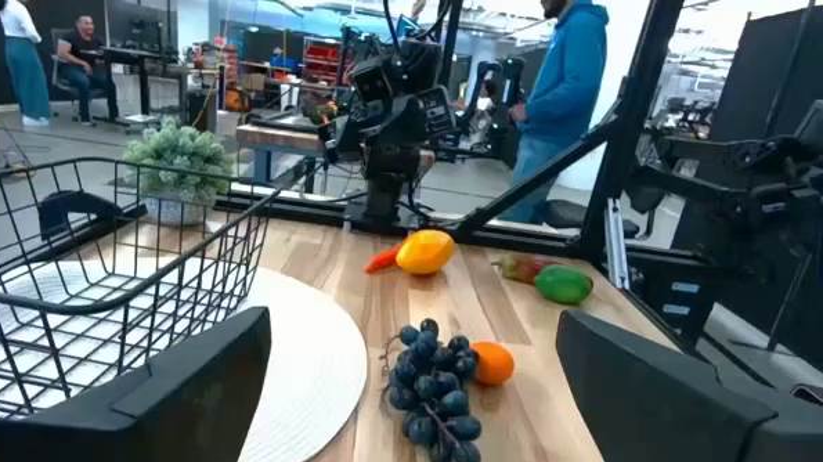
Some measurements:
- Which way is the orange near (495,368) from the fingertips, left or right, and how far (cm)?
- 8.8 cm to the right.
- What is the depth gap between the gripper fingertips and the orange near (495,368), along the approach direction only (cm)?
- Around 23.9 cm.
